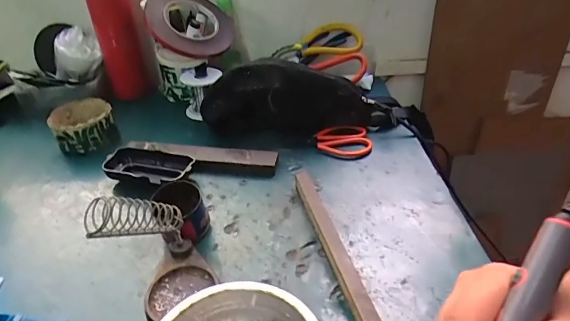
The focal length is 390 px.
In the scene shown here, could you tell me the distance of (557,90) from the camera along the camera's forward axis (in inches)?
26.70

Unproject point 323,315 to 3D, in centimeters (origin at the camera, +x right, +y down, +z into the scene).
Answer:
(3.4, 13.5, 34.3)

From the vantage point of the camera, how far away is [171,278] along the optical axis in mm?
374

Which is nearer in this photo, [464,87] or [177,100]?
[177,100]

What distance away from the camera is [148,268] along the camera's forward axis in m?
0.39

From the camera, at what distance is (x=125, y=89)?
2.093 ft

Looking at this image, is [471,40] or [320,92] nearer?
[320,92]

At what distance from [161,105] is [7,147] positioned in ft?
0.81

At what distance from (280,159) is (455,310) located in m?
0.33

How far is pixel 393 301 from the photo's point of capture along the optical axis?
352mm

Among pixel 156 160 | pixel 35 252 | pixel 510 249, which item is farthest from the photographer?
pixel 510 249

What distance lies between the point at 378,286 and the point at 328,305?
52 mm

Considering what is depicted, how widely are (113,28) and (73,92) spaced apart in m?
0.12

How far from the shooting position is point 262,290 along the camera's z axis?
0.32 m

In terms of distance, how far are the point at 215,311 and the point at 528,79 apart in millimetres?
635

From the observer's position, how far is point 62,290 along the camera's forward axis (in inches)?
14.97

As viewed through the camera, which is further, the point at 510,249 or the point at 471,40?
the point at 510,249

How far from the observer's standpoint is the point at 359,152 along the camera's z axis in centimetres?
52.2

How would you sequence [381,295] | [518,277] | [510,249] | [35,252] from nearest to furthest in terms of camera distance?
[518,277]
[381,295]
[35,252]
[510,249]

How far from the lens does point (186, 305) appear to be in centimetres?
30.9

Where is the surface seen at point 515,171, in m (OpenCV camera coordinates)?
(0.461, 0.022, 0.789)

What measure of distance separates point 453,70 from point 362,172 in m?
0.31

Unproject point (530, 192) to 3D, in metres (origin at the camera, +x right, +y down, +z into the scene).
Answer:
(0.516, 0.068, 0.829)
